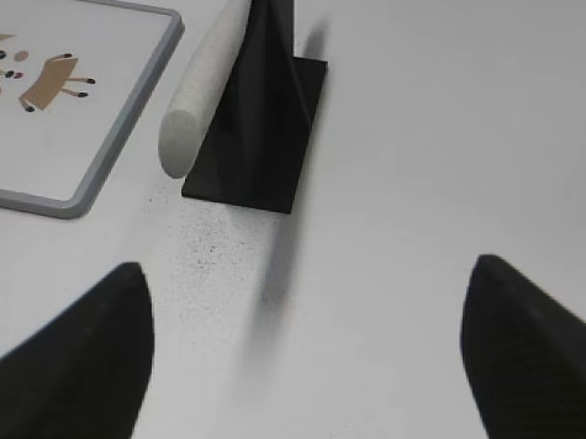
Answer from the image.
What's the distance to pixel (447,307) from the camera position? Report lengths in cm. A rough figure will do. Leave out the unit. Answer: 38
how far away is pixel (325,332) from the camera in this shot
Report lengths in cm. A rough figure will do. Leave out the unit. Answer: 37
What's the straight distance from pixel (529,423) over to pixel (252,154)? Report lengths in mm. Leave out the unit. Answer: 324
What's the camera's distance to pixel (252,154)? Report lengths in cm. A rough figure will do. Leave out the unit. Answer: 40
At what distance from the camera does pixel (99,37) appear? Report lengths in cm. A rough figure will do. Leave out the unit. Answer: 51
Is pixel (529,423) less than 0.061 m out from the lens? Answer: No
